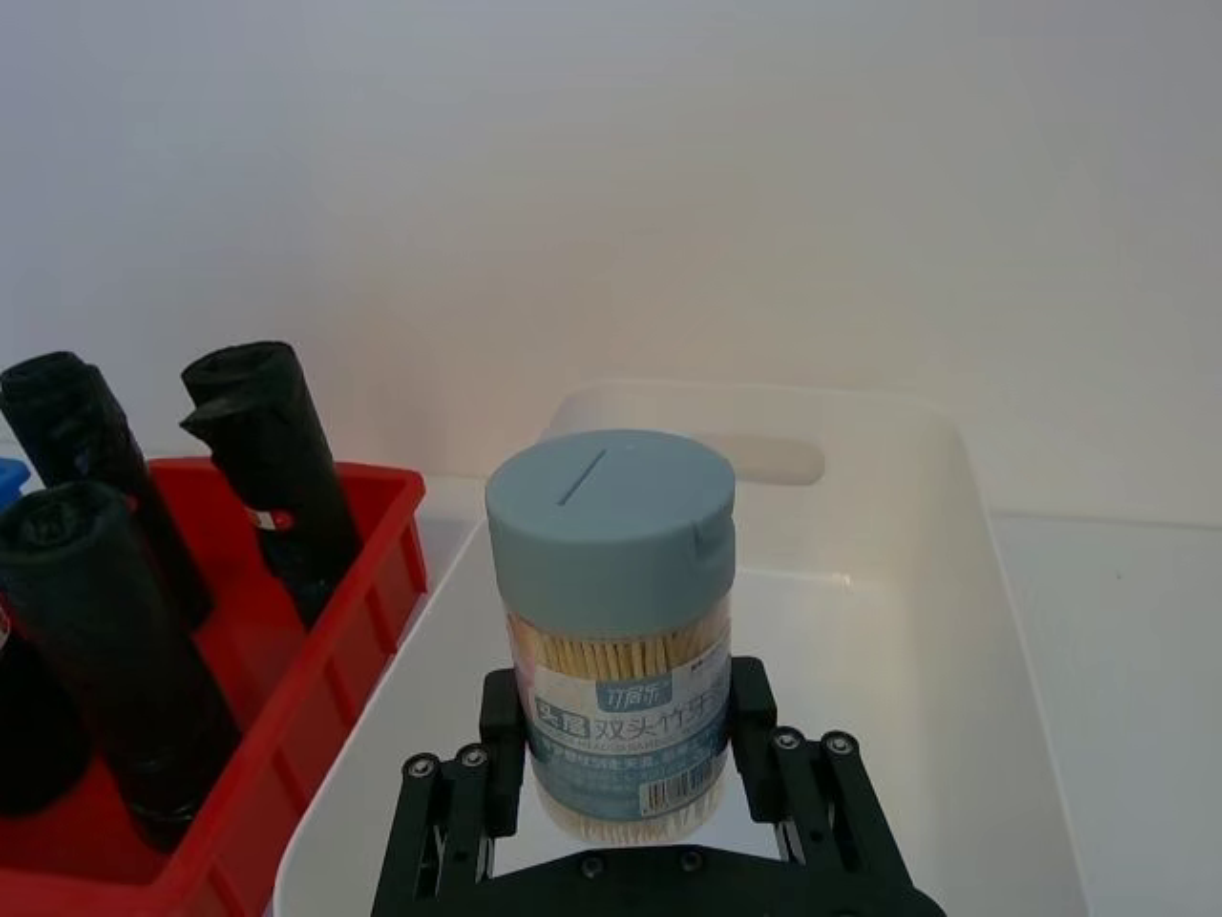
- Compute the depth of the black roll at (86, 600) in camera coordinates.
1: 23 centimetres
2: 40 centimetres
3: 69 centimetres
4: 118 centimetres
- 1
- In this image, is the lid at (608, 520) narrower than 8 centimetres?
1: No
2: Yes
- 2
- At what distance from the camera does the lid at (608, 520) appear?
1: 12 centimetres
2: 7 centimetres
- 1
